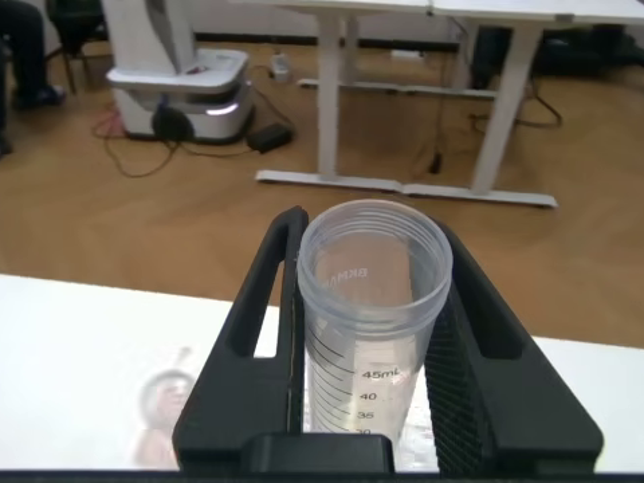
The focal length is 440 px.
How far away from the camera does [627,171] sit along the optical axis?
1871 millimetres

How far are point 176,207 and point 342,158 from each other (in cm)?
73.9

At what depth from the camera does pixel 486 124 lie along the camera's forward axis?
2170 mm

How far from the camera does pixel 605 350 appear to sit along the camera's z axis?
1.282 feet

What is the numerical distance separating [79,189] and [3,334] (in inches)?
61.73

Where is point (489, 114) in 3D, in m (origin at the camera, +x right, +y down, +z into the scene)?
(0.864, -0.655, 2.244)

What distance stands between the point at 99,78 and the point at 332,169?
1762mm

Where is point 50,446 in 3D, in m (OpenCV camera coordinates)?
(-0.211, 0.159, 0.335)

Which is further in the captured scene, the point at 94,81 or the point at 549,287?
the point at 94,81

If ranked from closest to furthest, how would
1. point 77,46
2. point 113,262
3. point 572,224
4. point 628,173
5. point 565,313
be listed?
1. point 565,313
2. point 113,262
3. point 572,224
4. point 628,173
5. point 77,46

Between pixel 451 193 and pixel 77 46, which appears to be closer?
pixel 451 193

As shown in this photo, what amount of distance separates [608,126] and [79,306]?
249.2cm

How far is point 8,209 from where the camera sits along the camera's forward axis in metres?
1.69

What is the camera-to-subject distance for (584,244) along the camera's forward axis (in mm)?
1530

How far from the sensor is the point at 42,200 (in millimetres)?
1734

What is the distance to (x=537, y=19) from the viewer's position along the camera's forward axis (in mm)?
1177

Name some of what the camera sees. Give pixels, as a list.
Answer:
- tube [372, 315]

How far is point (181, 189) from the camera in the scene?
1778 mm
